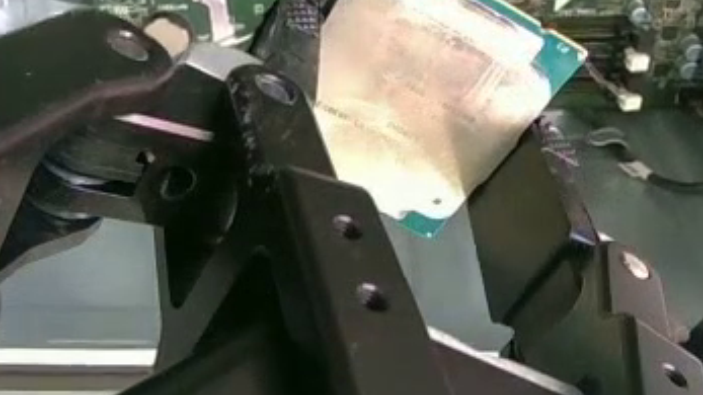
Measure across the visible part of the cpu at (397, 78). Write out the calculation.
Physical size ≈ 4.1 cm
Endpoints: (320, 33), (512, 147)
Apparent size = √((512 - 320)² + (147 - 33)²) = 223 px
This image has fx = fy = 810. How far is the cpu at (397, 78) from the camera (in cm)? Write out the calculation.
Depth = focal length · physical size / apparent size = 810 · 4.1 / 223 = 14.9 cm
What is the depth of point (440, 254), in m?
0.29
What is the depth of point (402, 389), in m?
0.07
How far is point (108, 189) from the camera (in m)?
0.10
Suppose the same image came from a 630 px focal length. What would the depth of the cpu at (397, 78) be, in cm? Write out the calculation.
Depth = focal length · physical size / apparent size = 630 · 4.1 / 223 = 11.6 cm
